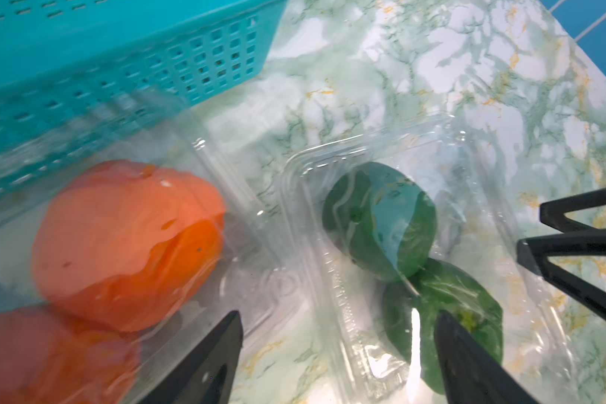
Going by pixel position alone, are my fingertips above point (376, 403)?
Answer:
Yes.
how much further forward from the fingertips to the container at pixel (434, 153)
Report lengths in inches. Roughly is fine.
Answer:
Approximately 6in.
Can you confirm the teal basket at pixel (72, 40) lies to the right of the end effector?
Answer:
No.
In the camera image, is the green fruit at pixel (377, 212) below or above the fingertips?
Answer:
Above.
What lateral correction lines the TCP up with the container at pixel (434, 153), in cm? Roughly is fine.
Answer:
9cm right.
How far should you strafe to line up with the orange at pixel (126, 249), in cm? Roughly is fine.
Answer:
9cm left.
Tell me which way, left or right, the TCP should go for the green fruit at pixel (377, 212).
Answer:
Right.
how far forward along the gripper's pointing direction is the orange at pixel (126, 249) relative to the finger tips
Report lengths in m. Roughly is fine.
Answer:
Approximately 0.02m.
